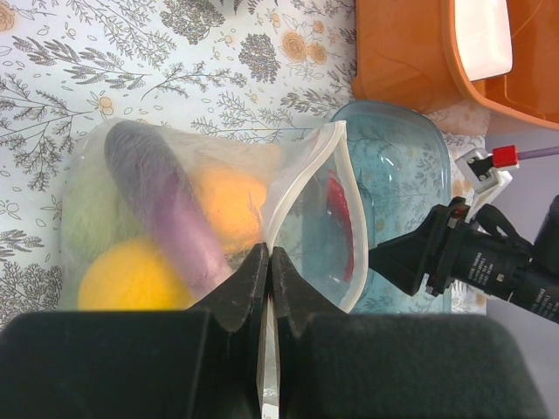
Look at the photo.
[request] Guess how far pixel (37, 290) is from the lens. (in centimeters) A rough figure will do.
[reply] That's 30 centimeters.
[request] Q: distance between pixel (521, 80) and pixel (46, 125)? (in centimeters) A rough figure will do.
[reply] Looks like 75 centimeters.
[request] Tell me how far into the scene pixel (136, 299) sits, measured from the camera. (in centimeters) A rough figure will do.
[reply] 22 centimeters.
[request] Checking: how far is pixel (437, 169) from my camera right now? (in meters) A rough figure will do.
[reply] Its depth is about 0.54 meters.
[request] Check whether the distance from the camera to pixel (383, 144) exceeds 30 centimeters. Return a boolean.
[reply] true
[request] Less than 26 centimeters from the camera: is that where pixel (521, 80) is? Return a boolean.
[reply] false
